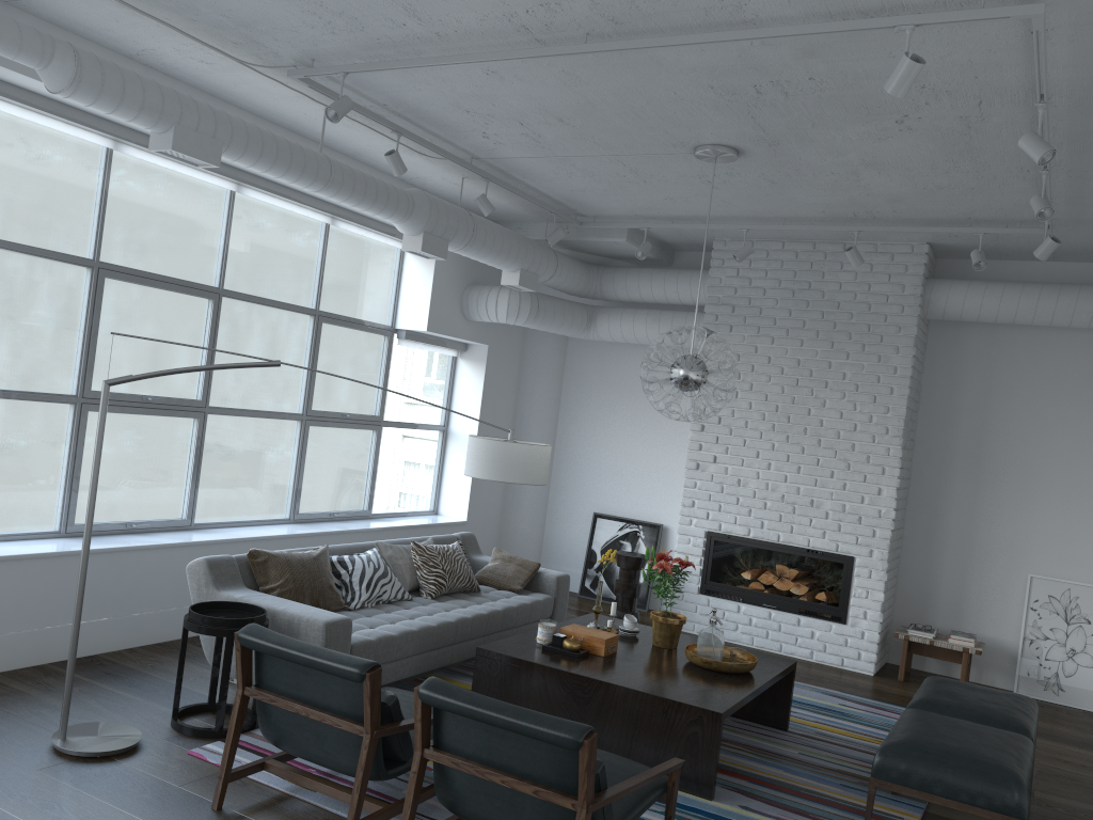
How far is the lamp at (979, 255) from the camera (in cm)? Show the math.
Endpoints: (979, 234), (984, 269)
Real size: about 22.8 cm
Apparent size = sqrt((984 - 979)^2 + (269 - 234)^2) = 35 px
Focal length: about 950 px
Depth = focal length * real size / apparent size = 950 * 22.8 / 35 = 618.9 cm
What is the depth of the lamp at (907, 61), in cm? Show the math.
Endpoints: (914, 26), (889, 93)
Real size: about 25.3 cm
Apparent size = sqrt((914 - 889)^2 + (93 - 26)^2) = 72 px
Depth = focal length * real size / apparent size = 950 * 25.3 / 72 = 333.8 cm
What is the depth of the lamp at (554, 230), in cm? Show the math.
Endpoints: (557, 216), (546, 241)
Real size: about 21.2 cm
Apparent size = sqrt((557 - 546)^2 + (241 - 216)^2) = 27 px
Depth = focal length * real size / apparent size = 950 * 21.2 / 27 = 745.9 cm
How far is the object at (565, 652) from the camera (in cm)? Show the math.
Endpoints: (541, 646), (588, 657)
Real size: about 25.2 cm
Apparent size = sqrt((588 - 541)^2 + (657 - 646)^2) = 48 px
Depth = focal length * real size / apparent size = 950 * 25.2 / 48 = 498.8 cm
